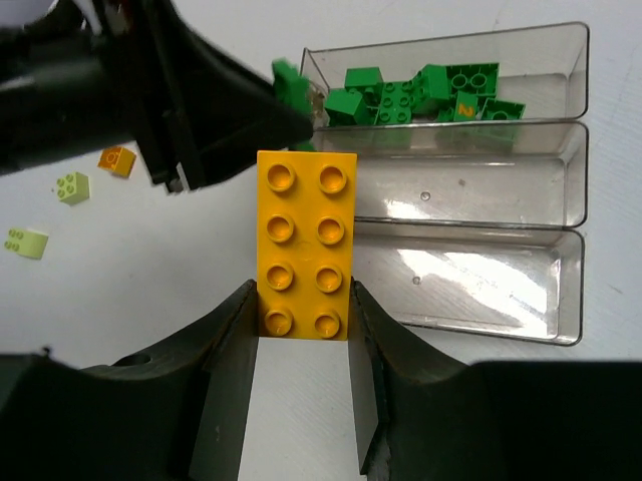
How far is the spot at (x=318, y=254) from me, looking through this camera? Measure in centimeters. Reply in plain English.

From the lens, the spot at (x=318, y=254) is about 13 cm away.

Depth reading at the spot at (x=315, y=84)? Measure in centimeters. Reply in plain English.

The image puts the spot at (x=315, y=84) at a depth of 38 cm.

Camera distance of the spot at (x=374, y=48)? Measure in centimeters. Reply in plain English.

The camera is separated from the spot at (x=374, y=48) by 34 cm.

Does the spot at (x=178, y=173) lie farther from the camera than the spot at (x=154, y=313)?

No.

